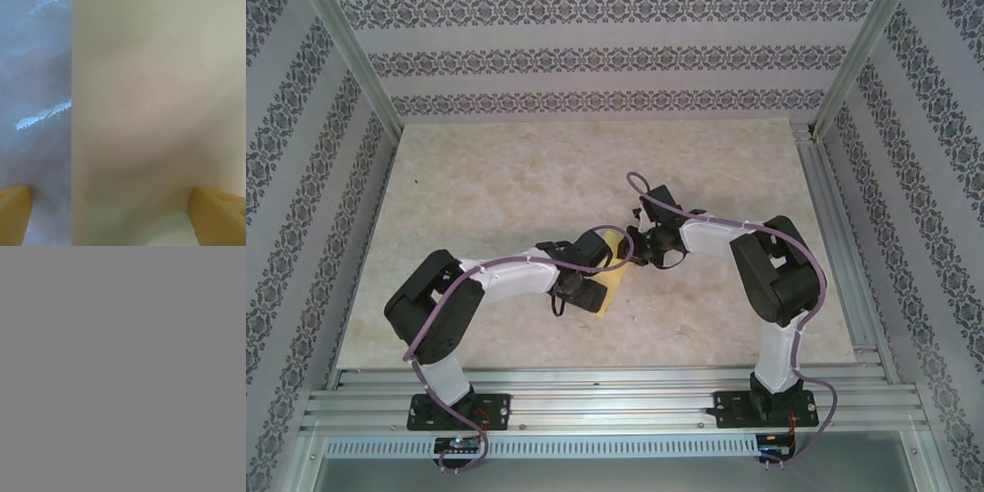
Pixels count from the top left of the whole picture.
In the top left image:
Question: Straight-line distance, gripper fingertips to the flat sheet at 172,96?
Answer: My estimate: 51 mm.

